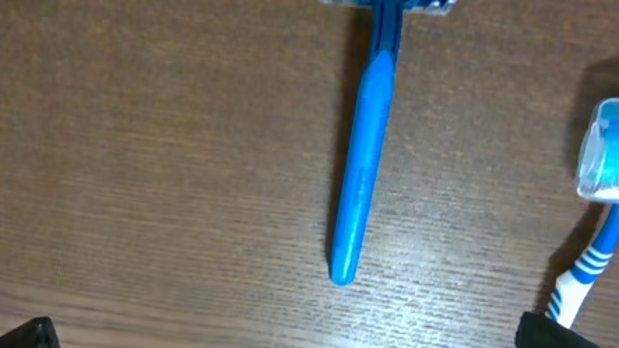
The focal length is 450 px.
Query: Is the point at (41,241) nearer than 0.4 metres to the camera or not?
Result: yes
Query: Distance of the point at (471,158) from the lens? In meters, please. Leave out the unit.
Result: 0.175
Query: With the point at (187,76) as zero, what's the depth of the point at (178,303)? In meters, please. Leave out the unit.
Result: 0.033
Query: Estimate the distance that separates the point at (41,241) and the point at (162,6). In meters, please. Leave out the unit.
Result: 0.110
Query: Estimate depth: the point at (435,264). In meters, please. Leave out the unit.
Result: 0.191
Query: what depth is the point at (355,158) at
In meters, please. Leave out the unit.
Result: 0.158
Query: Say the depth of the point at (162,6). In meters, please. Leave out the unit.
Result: 0.152
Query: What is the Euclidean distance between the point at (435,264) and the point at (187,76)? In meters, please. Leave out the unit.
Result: 0.124
